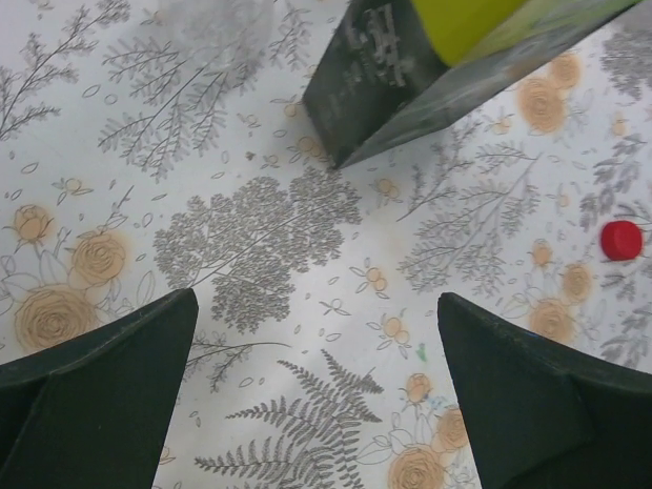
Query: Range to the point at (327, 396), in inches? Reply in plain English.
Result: From the lens, the point at (327, 396) is about 10.1 inches away.
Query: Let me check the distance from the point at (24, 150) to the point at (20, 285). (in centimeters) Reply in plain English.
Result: The distance of the point at (24, 150) from the point at (20, 285) is about 7.5 centimeters.
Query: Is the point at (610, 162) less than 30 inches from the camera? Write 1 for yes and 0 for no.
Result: 1
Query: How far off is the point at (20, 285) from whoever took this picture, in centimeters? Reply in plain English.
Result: The distance between the lens and the point at (20, 285) is 21.7 centimeters.
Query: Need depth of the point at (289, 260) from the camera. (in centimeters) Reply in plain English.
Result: Looking through the camera, the point at (289, 260) is about 25.9 centimeters away.
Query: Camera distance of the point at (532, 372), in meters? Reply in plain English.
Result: From the lens, the point at (532, 372) is about 0.086 meters away.
